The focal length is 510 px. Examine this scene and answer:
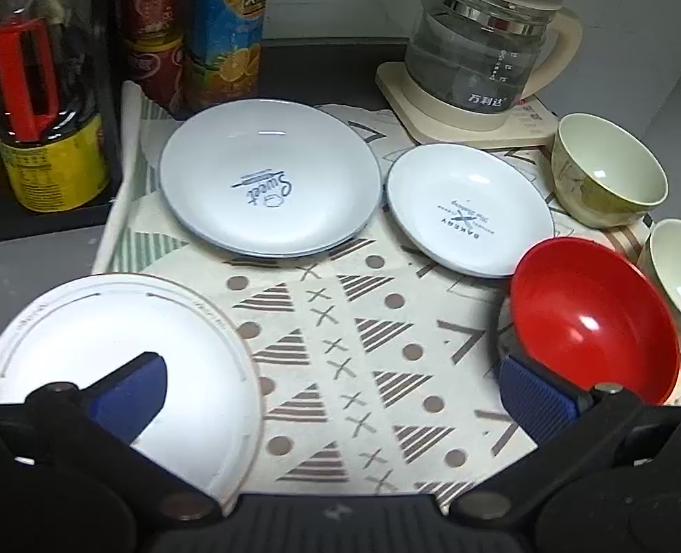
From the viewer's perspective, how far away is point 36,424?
0.260 ft

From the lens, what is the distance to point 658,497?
2.23 inches

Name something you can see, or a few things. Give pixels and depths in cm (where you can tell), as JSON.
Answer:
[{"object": "smaller blue-white plate", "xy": [468, 210], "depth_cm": 49.6}, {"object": "light blue plate", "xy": [271, 177], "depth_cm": 47.3}, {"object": "black rack", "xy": [99, 6], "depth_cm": 28.8}, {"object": "large white plate", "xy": [114, 360]}, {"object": "patterned cloth", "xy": [341, 353], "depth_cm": 38.3}]

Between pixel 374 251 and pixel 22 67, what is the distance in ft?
1.054

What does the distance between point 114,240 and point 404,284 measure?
0.786ft

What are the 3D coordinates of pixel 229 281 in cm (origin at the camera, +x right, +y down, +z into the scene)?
(-8.8, 0.5, 40.0)

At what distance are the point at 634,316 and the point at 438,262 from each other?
0.183m

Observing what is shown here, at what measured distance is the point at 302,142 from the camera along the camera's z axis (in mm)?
488

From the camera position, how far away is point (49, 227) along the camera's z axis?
1.279 ft

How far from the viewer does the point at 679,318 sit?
0.382 m

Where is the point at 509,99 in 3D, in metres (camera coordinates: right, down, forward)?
(0.187, -0.191, 0.518)

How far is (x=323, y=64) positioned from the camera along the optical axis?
0.573 metres

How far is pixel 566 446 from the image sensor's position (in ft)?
0.249

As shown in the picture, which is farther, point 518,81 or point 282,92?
point 282,92

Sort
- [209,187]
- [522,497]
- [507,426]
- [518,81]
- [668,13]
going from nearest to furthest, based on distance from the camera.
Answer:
[522,497], [507,426], [209,187], [518,81], [668,13]

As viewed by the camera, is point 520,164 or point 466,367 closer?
point 466,367

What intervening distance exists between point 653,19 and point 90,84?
921 mm

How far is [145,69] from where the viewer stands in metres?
0.447
